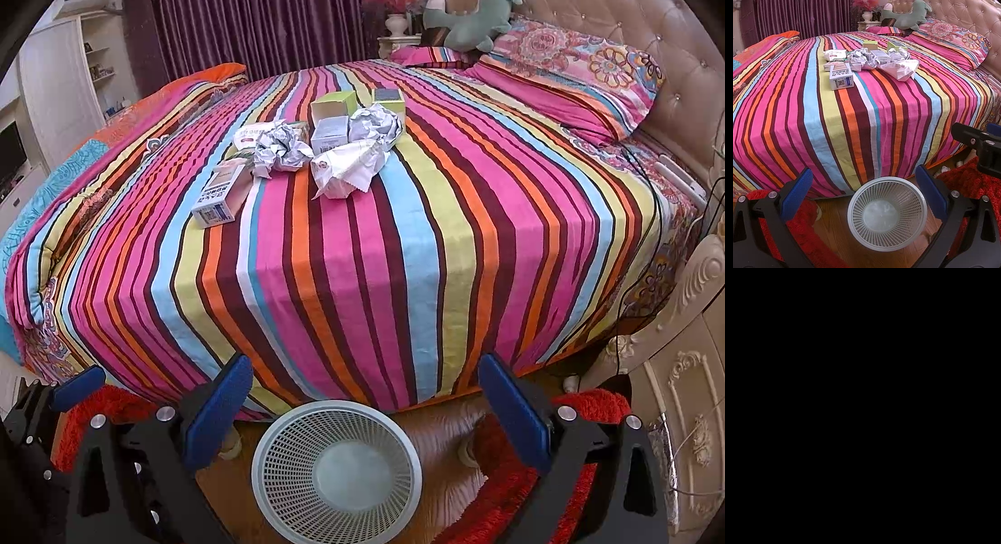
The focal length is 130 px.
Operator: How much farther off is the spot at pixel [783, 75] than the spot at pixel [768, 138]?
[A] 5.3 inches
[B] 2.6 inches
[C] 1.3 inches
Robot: A
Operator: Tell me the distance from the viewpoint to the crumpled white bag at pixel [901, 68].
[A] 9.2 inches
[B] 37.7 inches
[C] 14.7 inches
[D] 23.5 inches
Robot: A
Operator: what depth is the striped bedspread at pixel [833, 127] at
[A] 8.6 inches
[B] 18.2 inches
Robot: A
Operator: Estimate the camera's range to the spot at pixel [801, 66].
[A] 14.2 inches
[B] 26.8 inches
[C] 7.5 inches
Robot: A
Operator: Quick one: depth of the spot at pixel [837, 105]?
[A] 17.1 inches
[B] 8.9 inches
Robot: B
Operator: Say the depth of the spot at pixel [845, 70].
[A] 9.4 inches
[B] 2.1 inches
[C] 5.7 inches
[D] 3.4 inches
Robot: A
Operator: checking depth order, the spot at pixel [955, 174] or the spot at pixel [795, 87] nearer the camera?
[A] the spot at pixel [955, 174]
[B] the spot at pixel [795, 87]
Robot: B
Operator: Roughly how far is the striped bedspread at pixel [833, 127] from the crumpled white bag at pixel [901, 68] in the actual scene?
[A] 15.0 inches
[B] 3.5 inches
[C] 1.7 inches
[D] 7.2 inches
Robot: D
